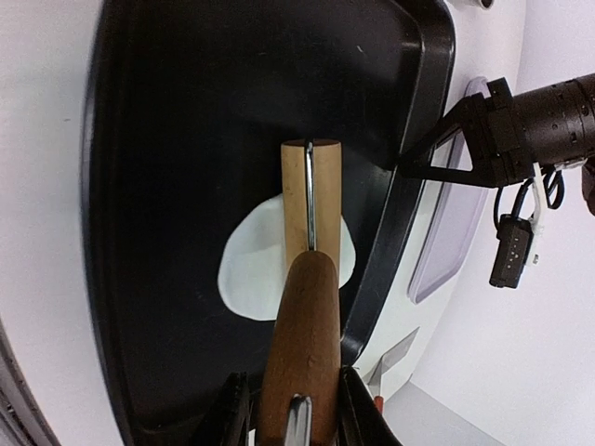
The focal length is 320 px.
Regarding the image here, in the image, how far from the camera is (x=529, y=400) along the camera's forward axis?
50.5 centimetres

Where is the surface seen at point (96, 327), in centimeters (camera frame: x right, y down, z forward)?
(-8.6, 4.6, 11.8)

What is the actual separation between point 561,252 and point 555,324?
0.151 m

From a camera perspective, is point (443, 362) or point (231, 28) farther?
point (443, 362)

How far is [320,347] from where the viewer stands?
0.095m

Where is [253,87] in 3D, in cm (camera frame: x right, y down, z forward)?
(-1.8, -6.4, 14.0)

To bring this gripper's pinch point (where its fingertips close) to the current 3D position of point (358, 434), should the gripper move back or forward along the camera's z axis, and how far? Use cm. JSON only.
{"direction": "back", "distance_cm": 3.1}

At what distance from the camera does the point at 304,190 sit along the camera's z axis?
0.495 feet

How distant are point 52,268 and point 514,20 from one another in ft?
2.202

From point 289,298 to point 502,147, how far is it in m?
0.158

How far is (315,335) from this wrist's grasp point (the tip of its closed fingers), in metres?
0.019

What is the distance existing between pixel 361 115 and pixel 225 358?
186 mm

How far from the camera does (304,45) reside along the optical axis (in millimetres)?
149

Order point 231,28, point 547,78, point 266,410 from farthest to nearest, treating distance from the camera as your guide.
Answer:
point 547,78 > point 231,28 > point 266,410

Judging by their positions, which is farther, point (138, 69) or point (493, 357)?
point (493, 357)

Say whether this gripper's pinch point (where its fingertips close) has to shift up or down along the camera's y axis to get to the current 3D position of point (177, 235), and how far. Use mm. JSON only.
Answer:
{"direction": "up", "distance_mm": 47}

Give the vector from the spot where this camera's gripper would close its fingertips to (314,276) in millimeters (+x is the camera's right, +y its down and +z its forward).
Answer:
(10, -30, 38)

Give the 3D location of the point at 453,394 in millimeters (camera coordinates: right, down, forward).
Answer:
(410, 432, 658)

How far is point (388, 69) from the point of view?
0.658 ft

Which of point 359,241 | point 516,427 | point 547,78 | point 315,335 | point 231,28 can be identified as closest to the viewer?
point 315,335

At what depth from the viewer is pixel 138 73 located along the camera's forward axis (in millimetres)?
103

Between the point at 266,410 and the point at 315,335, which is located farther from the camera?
the point at 315,335

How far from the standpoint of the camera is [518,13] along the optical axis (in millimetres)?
392

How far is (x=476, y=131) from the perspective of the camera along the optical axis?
18.8 cm

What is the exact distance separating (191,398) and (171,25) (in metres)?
0.220

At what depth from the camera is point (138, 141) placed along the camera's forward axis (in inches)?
4.51

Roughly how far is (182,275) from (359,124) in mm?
144
